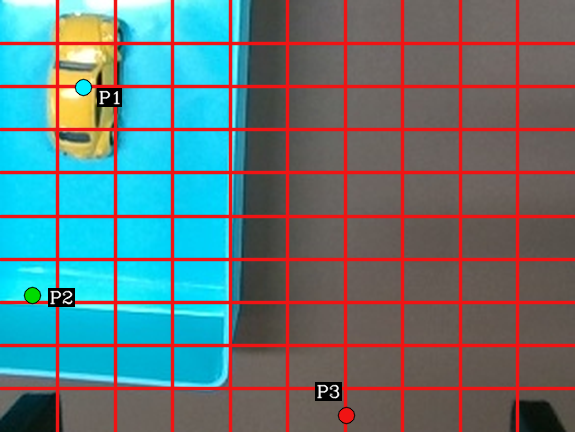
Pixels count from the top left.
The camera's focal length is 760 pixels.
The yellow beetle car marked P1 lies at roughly 21 inches from the camera.
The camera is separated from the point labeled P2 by 24 inches.
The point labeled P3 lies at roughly 24 inches from the camera.
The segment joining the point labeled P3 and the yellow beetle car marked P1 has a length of 13 inches.
